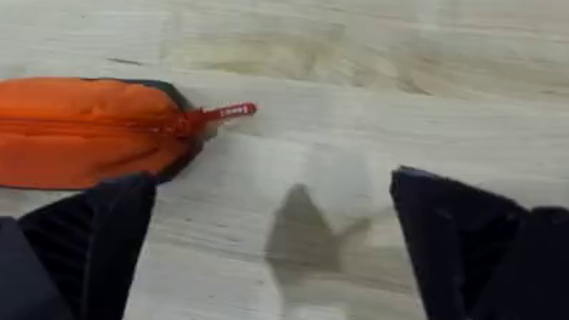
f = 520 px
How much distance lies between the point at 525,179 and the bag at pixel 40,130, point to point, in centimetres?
My estimate is 31.2 centimetres.
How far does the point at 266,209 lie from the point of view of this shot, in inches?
It's about 14.9 inches away.
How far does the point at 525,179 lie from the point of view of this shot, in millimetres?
About 347 millimetres from the camera.
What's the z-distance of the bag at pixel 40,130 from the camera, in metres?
0.322 metres or so.
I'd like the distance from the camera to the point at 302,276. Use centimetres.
About 36.9 centimetres from the camera.
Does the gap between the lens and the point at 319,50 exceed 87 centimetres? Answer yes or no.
no
